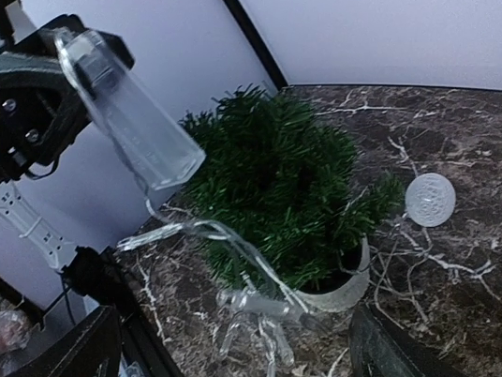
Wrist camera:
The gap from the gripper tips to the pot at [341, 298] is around 28.6 cm.
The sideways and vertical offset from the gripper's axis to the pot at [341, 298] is 12.2 cm to the right and 19.5 cm down.
